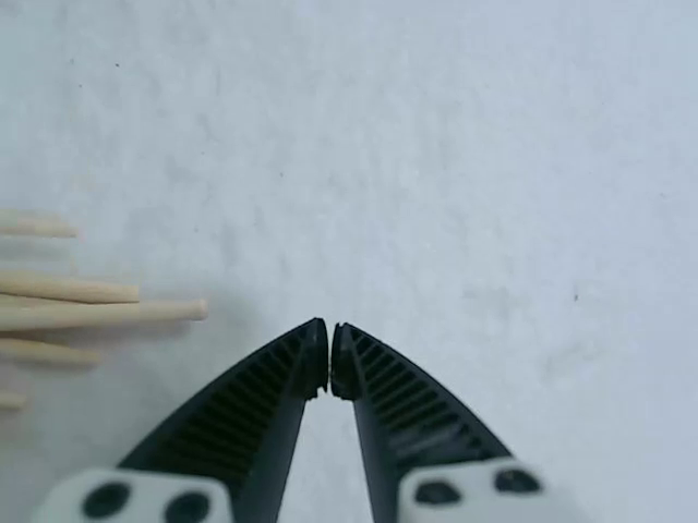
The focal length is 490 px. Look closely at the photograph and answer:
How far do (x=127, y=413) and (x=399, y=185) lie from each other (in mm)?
124

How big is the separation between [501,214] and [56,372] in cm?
17.3

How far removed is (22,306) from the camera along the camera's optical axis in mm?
134

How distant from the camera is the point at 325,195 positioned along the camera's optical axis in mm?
182

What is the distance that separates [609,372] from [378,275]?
0.123 m

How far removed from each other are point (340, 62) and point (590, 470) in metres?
0.202

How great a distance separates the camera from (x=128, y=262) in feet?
0.480

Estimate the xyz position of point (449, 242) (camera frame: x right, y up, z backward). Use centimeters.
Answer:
(3.7, 0.8, -20.2)

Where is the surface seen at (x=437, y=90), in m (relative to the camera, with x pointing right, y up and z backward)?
(0.033, 0.073, -0.211)

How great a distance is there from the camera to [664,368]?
23.9 centimetres

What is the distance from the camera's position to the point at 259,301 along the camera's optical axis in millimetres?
160

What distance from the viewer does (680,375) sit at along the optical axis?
242 mm

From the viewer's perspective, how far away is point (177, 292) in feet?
0.490

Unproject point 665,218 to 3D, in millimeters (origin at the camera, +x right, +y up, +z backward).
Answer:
(157, 22, -253)

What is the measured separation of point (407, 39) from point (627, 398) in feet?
0.623

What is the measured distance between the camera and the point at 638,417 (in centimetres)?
22.9

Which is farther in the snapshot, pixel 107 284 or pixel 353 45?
pixel 353 45

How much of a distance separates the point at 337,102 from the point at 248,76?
1.36 inches

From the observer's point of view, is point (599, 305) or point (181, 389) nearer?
point (181, 389)

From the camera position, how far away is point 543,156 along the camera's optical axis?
0.230m

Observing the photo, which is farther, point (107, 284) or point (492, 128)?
point (492, 128)
